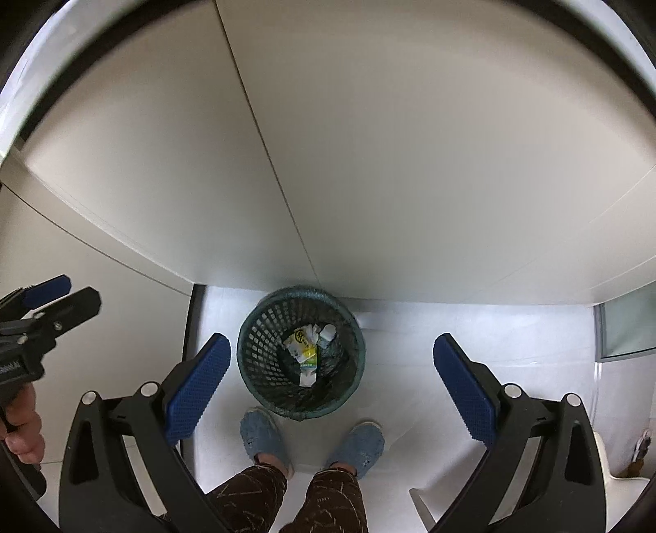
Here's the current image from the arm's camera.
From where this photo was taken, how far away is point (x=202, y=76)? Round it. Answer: 11 centimeters.
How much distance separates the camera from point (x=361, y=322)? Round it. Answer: 76 centimeters.
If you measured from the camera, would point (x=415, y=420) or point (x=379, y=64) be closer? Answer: Point (x=379, y=64).
